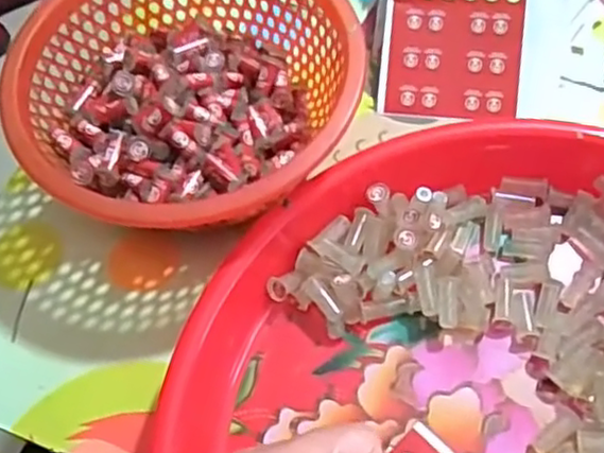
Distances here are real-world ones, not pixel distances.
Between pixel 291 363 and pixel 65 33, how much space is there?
0.219 m

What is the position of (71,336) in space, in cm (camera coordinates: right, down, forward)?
(-11.8, 5.6, 37.2)

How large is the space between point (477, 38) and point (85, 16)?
225 millimetres

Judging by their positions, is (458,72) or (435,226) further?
(458,72)

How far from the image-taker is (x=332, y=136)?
1.087 feet

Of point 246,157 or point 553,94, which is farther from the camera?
point 553,94

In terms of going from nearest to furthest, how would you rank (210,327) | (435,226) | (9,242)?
(210,327)
(435,226)
(9,242)

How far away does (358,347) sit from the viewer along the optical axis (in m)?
0.351

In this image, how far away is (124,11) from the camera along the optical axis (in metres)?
0.414

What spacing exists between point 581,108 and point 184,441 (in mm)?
290

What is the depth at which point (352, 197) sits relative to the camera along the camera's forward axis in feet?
1.209

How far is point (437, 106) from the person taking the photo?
41.7cm

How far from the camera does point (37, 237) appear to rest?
0.402 meters

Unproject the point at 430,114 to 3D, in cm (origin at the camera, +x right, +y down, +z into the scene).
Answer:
(7.6, -6.7, 41.7)

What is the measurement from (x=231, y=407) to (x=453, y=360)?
4.31 inches

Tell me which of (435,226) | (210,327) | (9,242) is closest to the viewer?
(210,327)

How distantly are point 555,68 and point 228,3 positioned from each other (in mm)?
198

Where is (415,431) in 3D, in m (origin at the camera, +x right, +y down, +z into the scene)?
(0.053, 0.095, 0.329)

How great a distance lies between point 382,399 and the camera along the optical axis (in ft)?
1.113

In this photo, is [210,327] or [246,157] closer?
[210,327]

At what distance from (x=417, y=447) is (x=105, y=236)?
0.198 metres

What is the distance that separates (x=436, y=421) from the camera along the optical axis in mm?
332

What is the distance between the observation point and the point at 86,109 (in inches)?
14.98
